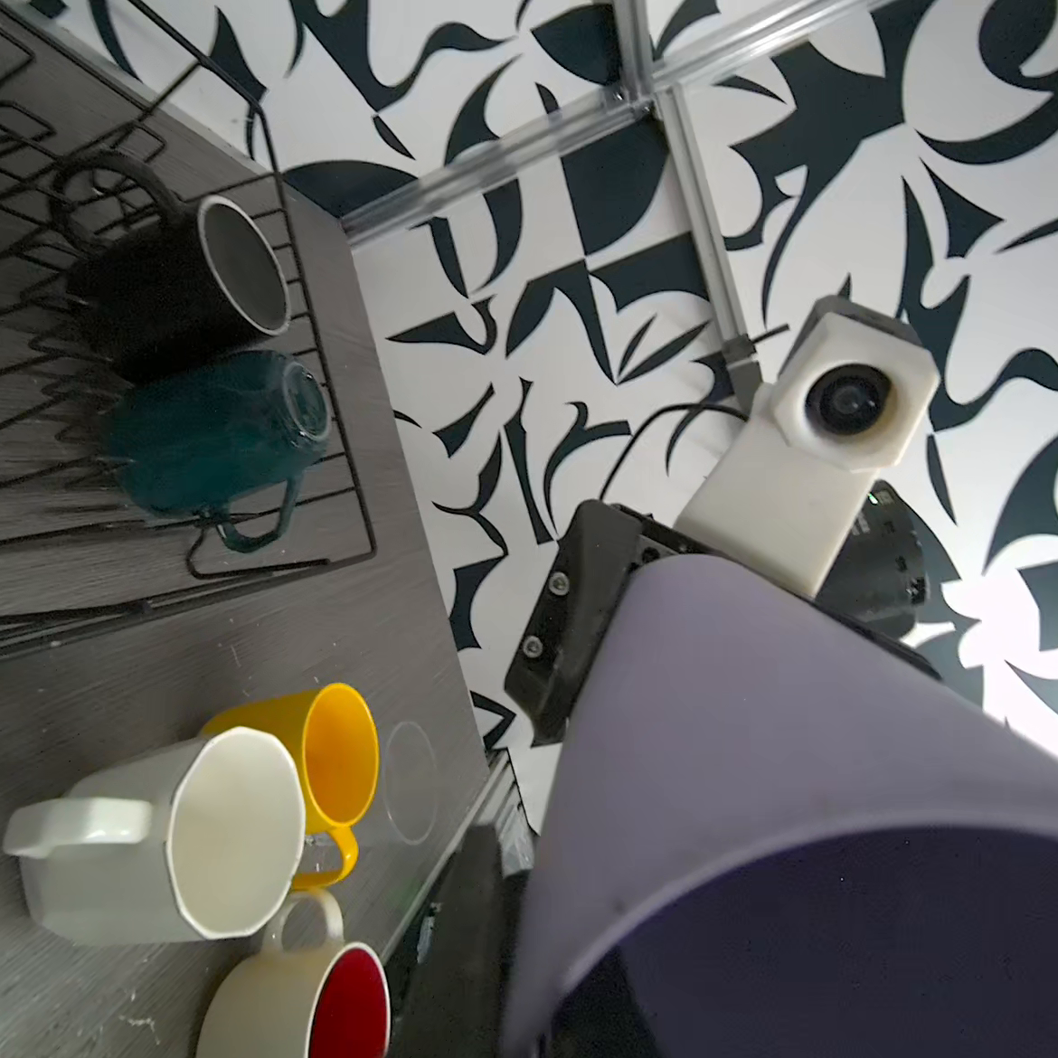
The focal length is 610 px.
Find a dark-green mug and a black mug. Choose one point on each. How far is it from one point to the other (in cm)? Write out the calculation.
Dark-green mug: at (215, 433), depth ≈ 34.5 cm
Black mug: at (179, 294), depth ≈ 35.1 cm
Gap in the image plane ≈ 8.0 cm
Depth gap = 35.1 - 34.5 = 0.6 cm
Distance = √(gap in the image plane² + depth gap²) = √(8.0² + 0.6²) = 8.0 cm
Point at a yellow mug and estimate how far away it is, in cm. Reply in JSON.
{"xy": [324, 753], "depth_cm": 43.0}
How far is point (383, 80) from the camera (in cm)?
65.2
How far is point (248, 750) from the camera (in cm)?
31.0
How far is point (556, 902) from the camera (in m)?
0.066
